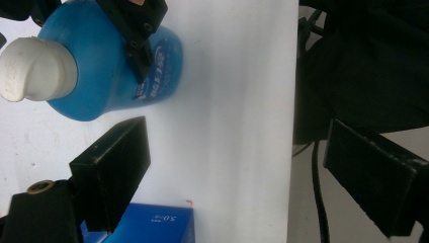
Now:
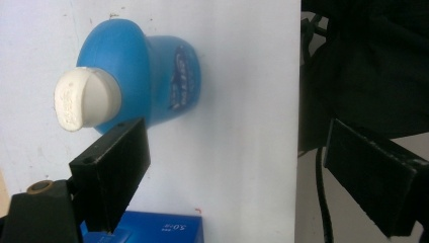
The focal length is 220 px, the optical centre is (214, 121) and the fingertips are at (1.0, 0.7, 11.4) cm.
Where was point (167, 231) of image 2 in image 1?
[157, 222]
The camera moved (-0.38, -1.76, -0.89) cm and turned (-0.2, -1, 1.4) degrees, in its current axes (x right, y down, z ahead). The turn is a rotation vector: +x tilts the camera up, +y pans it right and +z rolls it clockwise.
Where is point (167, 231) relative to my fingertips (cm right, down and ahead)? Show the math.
Same point in image 1: (157, 222)
Lens distortion: small
Without the rotation = (157, 222) rotated by (0.2, 1, -1.4) degrees = (164, 222)
Parallax in y = 222 - 231 = -9 px, too small to triangulate
Depth by eye ≈ 32.1 cm
Right of the camera = (x - centre x) × depth / focal length = (167 - 214) × 32.1 / 220 = -6.9 cm
Down from the camera = (y - centre y) × depth / focal length = (231 - 121) × 32.1 / 220 = 16.1 cm
Offset = (right, down, depth) - fingertips = (-6.9, 16.1, 32.1) - (1.0, 0.7, 11.4) = (-7.9, 15.4, 20.7) cm
Would the fingertips close on that exact spot? no
